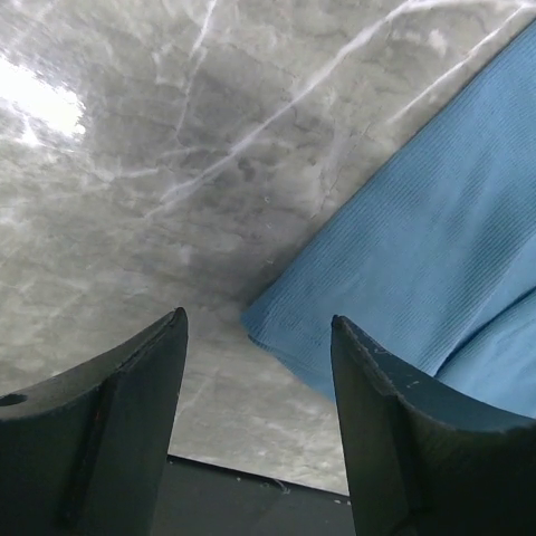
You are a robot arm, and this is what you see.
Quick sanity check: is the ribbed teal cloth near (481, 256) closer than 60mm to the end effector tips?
No
